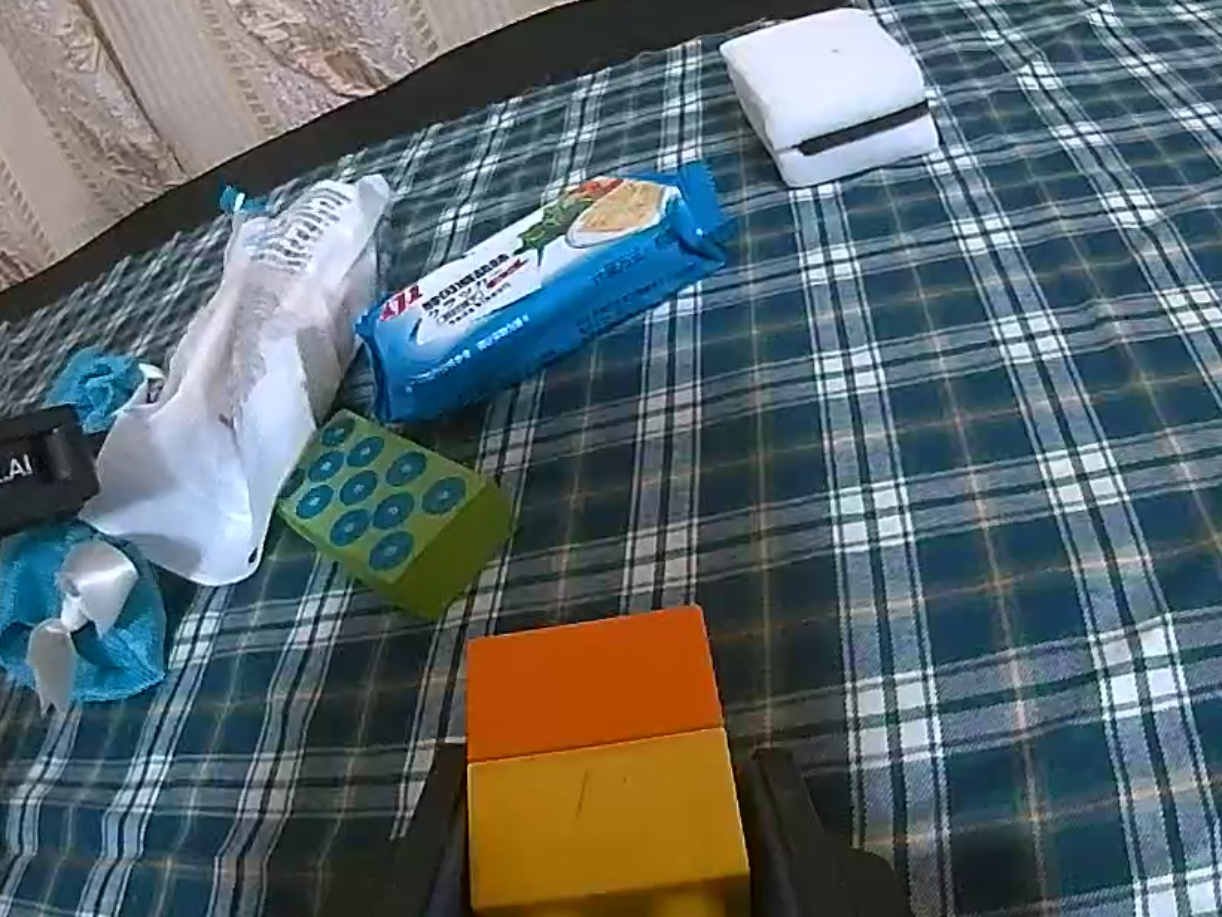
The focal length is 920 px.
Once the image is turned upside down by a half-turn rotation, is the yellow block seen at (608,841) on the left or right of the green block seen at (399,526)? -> left
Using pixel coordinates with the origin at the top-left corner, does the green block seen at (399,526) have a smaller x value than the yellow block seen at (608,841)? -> yes
